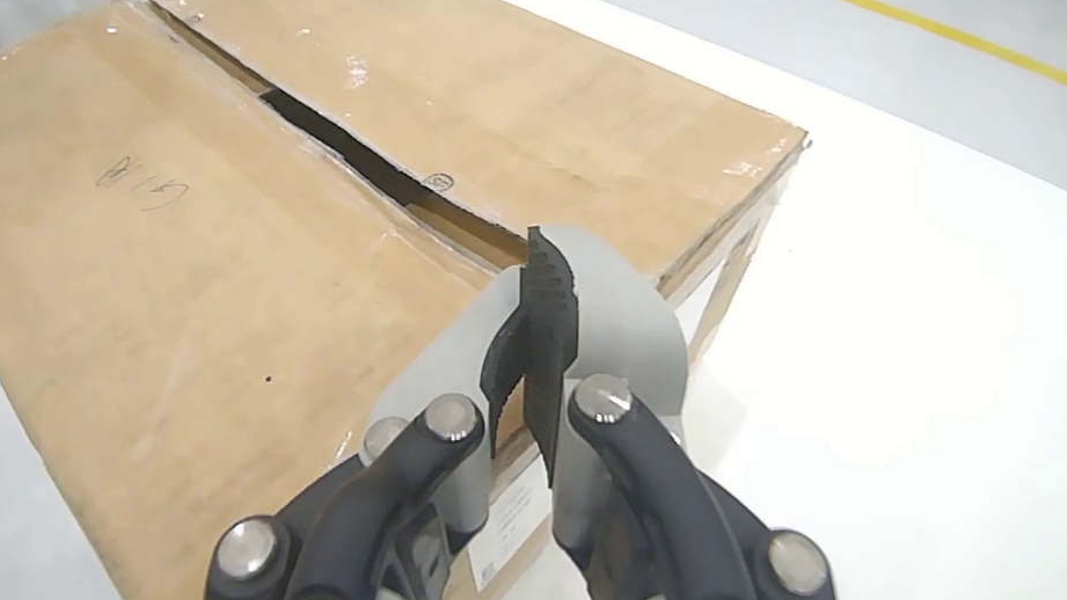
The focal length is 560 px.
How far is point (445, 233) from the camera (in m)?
0.176
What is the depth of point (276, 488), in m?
0.123
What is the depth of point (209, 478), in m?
0.126
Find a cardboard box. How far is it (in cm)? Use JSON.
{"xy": [207, 209], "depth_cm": 18.0}
